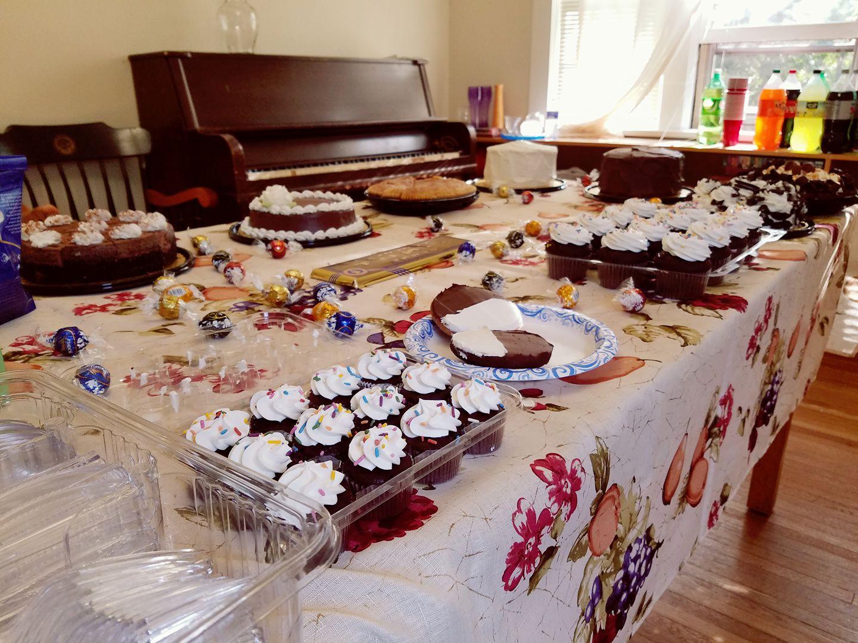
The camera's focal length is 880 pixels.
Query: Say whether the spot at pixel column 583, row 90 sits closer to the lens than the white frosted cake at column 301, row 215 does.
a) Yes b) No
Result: b) No
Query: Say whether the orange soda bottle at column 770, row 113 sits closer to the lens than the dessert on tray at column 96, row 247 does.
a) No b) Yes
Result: a) No
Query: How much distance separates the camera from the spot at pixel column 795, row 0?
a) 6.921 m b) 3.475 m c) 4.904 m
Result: b) 3.475 m
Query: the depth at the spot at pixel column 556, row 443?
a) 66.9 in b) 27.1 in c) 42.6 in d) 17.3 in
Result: c) 42.6 in
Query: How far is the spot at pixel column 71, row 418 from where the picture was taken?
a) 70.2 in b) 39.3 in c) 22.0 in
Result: b) 39.3 in
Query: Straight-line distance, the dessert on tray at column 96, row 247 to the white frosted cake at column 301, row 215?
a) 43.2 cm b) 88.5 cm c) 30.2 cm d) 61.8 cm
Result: a) 43.2 cm
